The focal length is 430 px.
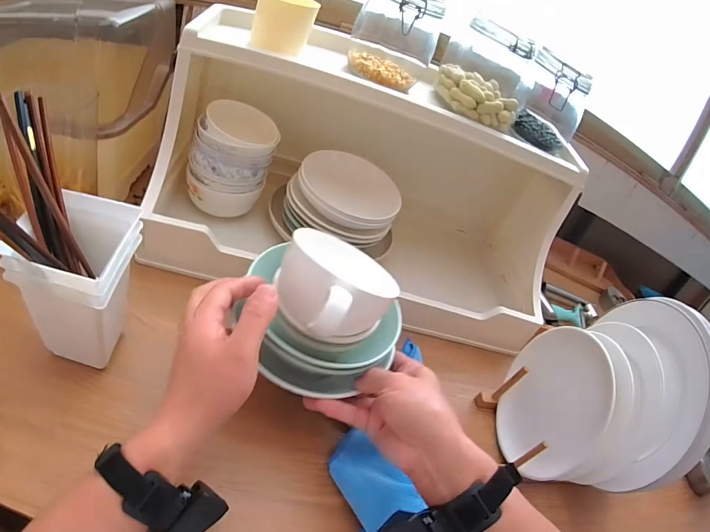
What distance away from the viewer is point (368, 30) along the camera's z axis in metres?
0.482

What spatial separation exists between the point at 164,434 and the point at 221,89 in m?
0.536

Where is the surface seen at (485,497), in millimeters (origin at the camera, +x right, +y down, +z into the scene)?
(104, 163, 267)

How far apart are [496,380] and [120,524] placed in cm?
48.0

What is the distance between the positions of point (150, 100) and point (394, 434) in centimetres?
49.8

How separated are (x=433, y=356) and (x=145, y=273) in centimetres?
39.0

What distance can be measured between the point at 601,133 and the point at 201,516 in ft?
2.825

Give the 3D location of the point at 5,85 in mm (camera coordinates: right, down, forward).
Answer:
(-474, -277, 411)

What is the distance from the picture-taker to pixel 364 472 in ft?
1.205

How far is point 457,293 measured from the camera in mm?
622

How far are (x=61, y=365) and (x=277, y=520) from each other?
0.866 ft

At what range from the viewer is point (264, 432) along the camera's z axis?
1.269 ft

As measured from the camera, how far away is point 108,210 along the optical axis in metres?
0.323

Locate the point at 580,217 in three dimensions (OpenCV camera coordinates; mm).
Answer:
(594, -129, 991)

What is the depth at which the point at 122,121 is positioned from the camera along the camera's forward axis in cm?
44.4

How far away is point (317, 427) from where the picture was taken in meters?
0.410

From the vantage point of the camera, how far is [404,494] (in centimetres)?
33.9

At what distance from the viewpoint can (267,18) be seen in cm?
43.8
